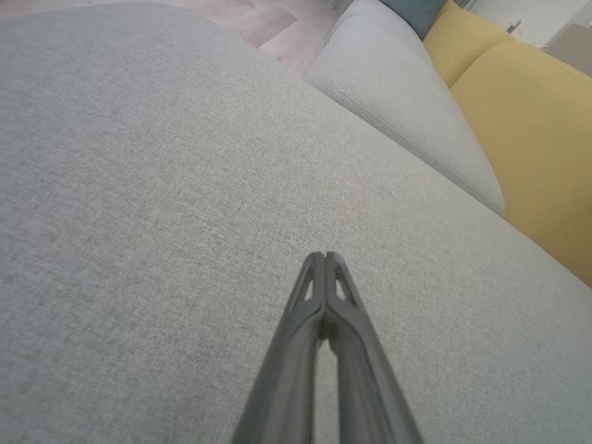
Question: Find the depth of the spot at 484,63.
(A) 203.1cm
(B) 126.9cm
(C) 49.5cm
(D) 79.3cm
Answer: B

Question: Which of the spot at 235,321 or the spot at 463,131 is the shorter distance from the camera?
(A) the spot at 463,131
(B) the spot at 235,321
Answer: B

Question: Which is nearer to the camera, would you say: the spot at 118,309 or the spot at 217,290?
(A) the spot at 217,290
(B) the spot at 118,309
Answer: B

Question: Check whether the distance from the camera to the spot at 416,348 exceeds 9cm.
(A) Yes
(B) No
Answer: A

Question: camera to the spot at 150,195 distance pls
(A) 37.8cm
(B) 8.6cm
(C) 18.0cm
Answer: C

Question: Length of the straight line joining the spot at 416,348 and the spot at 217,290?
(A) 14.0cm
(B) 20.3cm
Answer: A

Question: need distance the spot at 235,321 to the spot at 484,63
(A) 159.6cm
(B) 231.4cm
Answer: A

